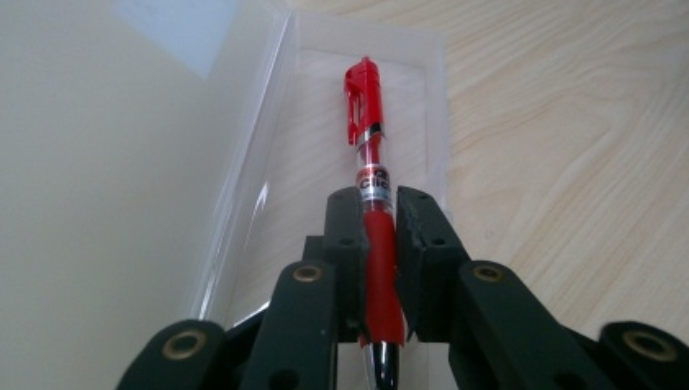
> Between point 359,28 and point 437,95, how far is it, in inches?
2 in.
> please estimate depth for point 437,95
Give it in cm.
18 cm.
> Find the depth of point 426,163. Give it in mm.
154 mm.
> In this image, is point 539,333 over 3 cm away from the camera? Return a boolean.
True
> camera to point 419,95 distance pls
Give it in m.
0.17 m.
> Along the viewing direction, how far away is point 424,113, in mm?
168 mm.
